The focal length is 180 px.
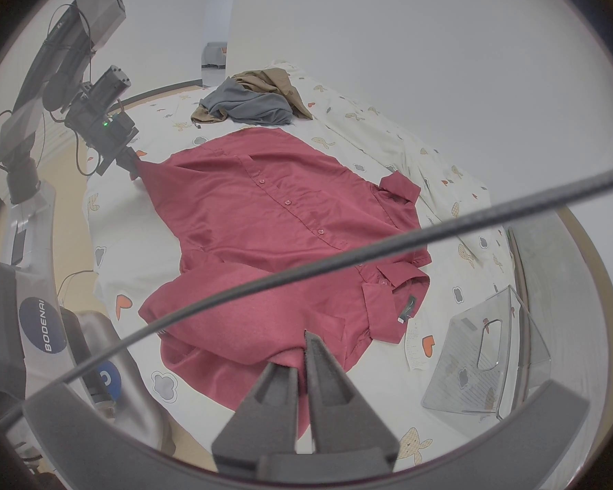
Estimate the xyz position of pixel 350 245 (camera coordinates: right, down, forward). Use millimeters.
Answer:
(82, 0, 327)

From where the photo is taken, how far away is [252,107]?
50.8 cm

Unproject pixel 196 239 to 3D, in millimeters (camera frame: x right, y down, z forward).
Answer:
(-183, -9, 266)

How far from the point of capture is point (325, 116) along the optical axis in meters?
0.731

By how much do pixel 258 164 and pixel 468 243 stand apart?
0.669m

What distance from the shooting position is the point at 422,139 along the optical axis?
0.843 m

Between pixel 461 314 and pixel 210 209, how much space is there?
1.913 feet

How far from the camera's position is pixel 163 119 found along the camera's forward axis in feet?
1.603

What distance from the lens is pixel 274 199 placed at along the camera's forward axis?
0.358m

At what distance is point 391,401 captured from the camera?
8.01 inches

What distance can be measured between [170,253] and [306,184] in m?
0.312

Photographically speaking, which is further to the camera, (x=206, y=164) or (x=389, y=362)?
(x=206, y=164)

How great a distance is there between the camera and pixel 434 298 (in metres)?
0.325

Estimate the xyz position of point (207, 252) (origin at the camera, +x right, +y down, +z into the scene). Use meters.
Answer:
(-0.153, 0.012, 0.252)

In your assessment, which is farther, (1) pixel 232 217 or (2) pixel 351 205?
(2) pixel 351 205

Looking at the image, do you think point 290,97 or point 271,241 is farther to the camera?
point 290,97

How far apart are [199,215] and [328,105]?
33.73 inches

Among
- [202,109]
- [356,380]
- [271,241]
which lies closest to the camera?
[356,380]

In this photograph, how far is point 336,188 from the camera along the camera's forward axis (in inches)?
16.72

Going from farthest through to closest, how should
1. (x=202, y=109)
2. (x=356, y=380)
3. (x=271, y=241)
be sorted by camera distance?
1. (x=202, y=109)
2. (x=271, y=241)
3. (x=356, y=380)

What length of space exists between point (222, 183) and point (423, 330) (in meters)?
0.508

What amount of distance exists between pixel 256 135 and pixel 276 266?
45.4cm

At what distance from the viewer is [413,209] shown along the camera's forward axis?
405mm
